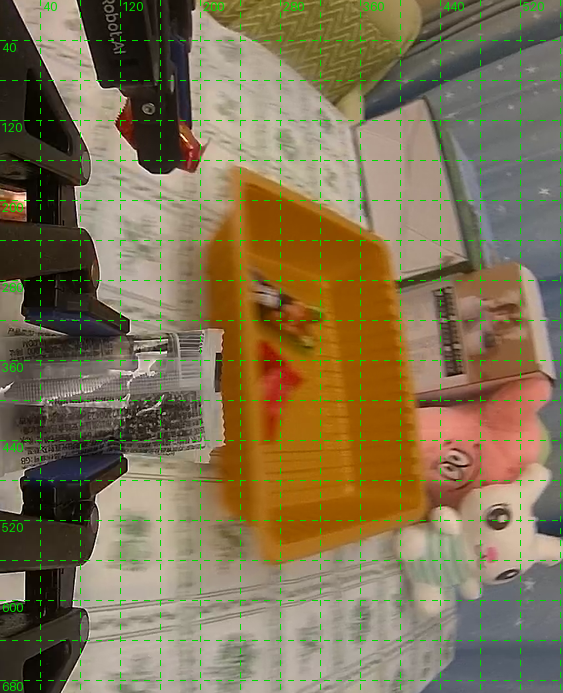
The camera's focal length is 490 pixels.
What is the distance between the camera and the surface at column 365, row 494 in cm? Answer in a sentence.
In this image, the depth of the surface at column 365, row 494 is roughly 44.1 cm.
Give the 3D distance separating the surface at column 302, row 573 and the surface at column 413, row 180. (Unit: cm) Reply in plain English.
Straight-line distance, the surface at column 302, row 573 to the surface at column 413, row 180: 49.4 cm.
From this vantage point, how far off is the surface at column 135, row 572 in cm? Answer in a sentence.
The photo places the surface at column 135, row 572 at a depth of 26.9 cm.
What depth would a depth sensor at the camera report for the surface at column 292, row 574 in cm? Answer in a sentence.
Looking through the camera, the surface at column 292, row 574 is about 37.2 cm away.
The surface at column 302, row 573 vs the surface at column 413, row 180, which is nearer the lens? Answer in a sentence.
Between the surface at column 302, row 573 and the surface at column 413, row 180, the one that comes first in depth is the surface at column 302, row 573.
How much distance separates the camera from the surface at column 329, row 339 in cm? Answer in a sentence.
The camera's distance to the surface at column 329, row 339 comes out to 48.3 cm.
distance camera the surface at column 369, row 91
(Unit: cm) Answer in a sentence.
In camera coordinates, the surface at column 369, row 91 has a depth of 143.3 cm.
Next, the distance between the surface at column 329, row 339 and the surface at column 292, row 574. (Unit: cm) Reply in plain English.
Straight-line distance, the surface at column 329, row 339 to the surface at column 292, row 574: 22.4 cm.
